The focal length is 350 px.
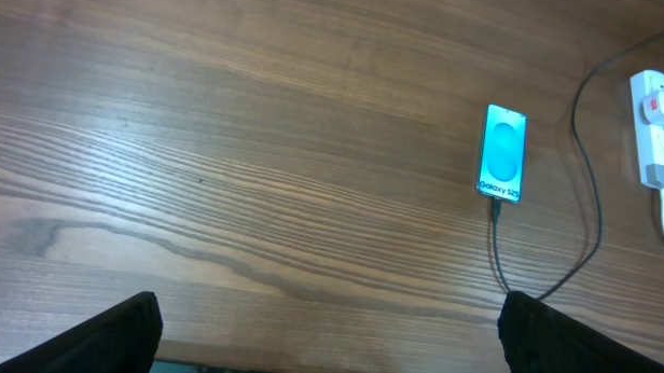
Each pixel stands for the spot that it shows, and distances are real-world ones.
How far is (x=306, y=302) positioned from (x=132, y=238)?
214 mm

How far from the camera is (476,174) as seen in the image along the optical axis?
50.9 centimetres

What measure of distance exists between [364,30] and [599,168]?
1.434ft

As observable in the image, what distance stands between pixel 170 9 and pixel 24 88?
0.200 meters

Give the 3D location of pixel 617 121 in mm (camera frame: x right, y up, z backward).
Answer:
(488, 111, -591)

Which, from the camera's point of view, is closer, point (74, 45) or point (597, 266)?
point (74, 45)

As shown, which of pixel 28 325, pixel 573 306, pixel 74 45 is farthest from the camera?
pixel 573 306

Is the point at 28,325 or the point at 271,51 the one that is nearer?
the point at 28,325

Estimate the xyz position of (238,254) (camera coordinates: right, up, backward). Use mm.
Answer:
(-111, -82, -416)

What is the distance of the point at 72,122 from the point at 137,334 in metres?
0.432

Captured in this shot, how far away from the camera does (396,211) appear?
18.50 inches

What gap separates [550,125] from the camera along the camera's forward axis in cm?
55.8

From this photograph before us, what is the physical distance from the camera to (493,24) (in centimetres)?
58.2

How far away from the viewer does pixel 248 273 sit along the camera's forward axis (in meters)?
0.414

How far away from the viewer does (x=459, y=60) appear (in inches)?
21.65

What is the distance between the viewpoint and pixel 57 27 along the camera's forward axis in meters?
0.432

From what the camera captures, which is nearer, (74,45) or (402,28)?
(74,45)

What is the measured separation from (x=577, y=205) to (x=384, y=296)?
344mm

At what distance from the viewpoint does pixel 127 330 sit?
3.18 inches

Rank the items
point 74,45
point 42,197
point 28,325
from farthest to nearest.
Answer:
point 74,45 → point 42,197 → point 28,325

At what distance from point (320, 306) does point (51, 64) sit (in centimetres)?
44.0

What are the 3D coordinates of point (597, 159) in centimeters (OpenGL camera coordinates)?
(43.3, 4.5, -56.3)

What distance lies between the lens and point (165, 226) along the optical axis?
0.407 meters
